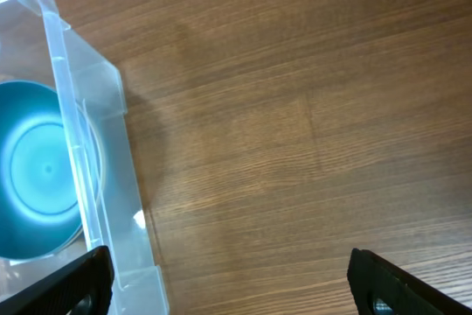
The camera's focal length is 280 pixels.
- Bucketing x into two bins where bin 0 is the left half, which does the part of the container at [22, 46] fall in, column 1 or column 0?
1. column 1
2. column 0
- 2. column 0
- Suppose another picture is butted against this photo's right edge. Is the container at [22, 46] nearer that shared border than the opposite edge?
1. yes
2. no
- 2. no
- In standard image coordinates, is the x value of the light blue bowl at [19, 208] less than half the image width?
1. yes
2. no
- 1. yes
